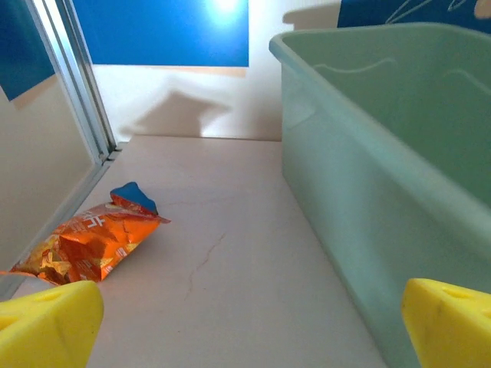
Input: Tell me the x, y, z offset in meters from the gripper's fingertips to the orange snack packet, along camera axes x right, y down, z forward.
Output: (-0.147, 0.023, 0.183)
